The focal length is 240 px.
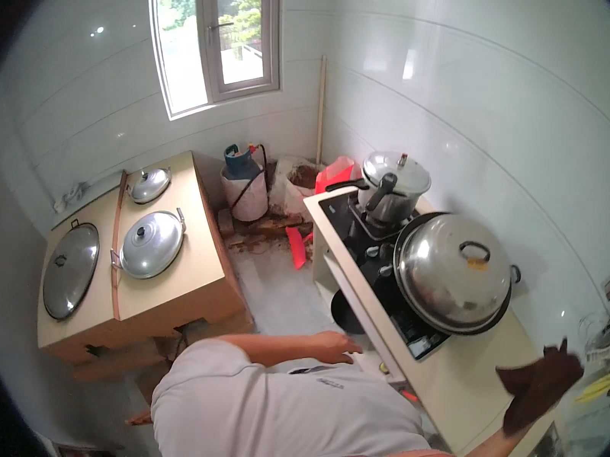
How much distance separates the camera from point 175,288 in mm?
939

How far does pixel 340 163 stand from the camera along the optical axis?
1500 millimetres

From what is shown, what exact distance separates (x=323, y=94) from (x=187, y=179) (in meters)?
1.209

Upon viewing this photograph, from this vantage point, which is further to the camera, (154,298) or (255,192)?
(255,192)

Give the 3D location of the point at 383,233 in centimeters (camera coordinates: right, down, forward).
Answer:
(31.7, 2.1, 91.4)

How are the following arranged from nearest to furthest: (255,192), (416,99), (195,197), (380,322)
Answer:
(380,322) → (416,99) → (195,197) → (255,192)

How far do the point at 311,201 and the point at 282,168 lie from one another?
2.836ft

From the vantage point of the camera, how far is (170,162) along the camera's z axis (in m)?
1.547

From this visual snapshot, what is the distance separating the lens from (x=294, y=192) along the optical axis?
1753 millimetres

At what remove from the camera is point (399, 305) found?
2.353ft

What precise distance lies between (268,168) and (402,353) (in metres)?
1.779

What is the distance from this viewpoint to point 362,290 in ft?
2.544

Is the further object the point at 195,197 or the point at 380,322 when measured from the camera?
the point at 195,197

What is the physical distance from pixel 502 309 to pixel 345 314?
0.936 meters

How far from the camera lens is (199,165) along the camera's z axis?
1.713m

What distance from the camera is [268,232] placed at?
189.6 cm

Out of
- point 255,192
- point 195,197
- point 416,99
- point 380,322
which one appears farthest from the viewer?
point 255,192

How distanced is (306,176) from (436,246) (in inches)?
53.23

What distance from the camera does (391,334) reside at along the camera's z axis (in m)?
0.657

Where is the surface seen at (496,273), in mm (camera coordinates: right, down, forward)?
(554, 137, 509)

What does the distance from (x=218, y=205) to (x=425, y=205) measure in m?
1.563

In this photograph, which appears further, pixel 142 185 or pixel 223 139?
pixel 223 139

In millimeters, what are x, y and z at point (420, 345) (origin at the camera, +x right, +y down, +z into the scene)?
(358, 379, 617)
